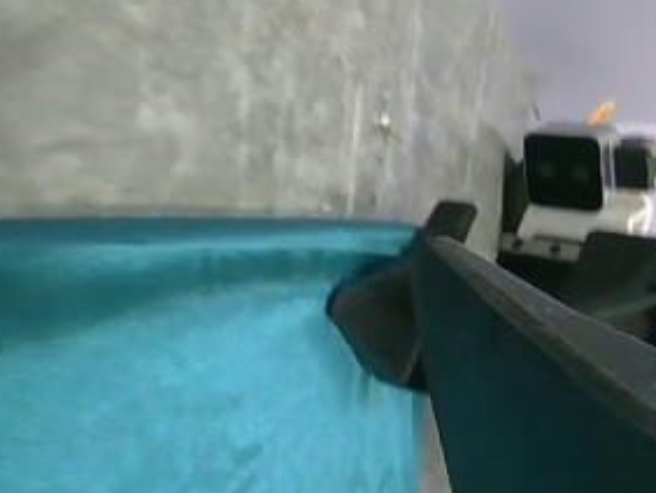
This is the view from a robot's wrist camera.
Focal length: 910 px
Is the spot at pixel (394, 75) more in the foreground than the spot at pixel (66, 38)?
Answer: No
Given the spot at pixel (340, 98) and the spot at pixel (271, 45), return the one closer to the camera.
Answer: The spot at pixel (271, 45)
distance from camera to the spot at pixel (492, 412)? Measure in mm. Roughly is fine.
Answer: 117 millimeters
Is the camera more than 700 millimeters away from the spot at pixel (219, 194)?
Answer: No
